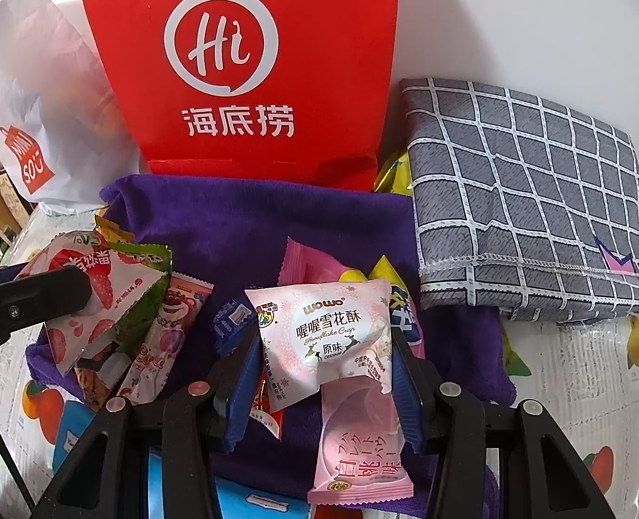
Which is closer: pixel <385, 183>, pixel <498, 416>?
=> Pixel <498, 416>
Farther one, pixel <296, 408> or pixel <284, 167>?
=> Pixel <284, 167>
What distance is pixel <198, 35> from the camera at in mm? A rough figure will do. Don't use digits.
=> One hundred thirty-four millimetres
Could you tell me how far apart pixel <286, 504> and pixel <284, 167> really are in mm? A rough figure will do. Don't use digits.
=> Two hundred twenty-seven millimetres
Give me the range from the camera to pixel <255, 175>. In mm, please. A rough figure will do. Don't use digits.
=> Two hundred thirty-six millimetres
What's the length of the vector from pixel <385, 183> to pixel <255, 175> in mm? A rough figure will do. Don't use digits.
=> One hundred eleven millimetres
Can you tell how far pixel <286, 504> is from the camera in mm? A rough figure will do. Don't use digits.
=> Ninety-seven millimetres
